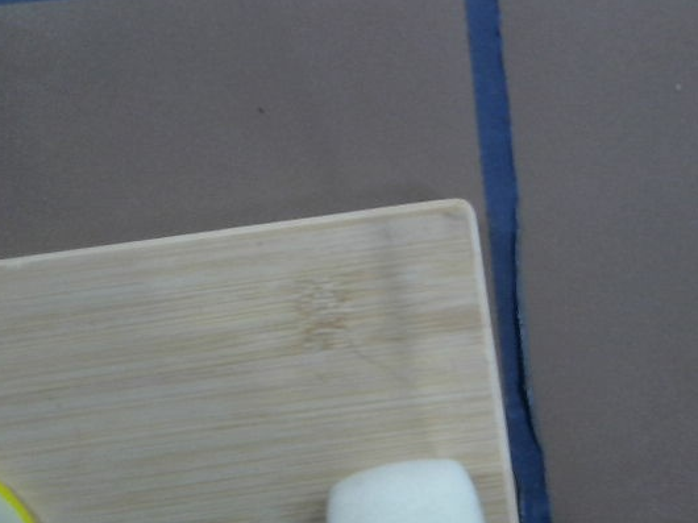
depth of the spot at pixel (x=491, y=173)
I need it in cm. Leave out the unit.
17.1

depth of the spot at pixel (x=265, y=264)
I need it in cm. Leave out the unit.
15.6

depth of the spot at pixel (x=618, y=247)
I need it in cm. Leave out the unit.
16.9

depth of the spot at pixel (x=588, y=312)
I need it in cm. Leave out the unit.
16.9

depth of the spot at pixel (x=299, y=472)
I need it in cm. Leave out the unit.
15.4

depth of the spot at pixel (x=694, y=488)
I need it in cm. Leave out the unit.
16.7

